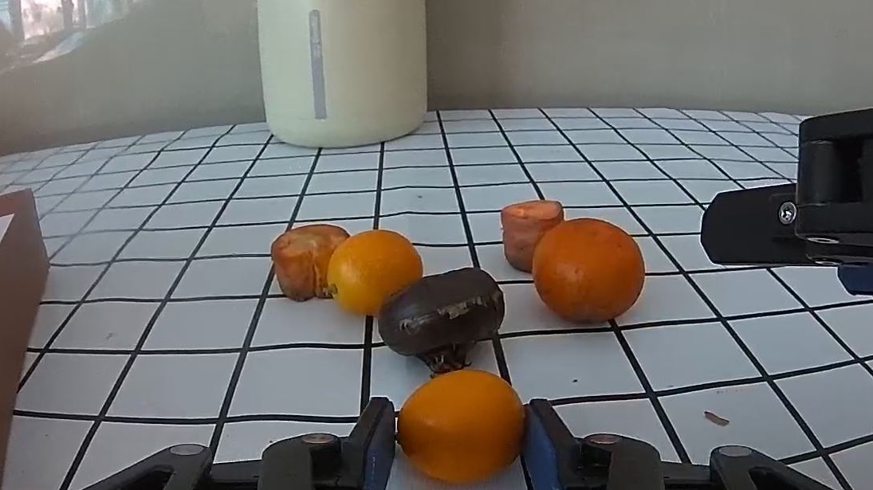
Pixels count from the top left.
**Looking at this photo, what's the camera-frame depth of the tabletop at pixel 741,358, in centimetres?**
~20.4 centimetres.

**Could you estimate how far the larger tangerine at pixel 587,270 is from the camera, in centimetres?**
~20.9 centimetres.

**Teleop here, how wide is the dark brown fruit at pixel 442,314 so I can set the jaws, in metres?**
~0.039 metres.

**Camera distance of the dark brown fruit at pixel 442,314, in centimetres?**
~18.6 centimetres.

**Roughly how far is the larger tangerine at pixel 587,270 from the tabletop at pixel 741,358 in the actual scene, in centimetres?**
~6.8 centimetres.

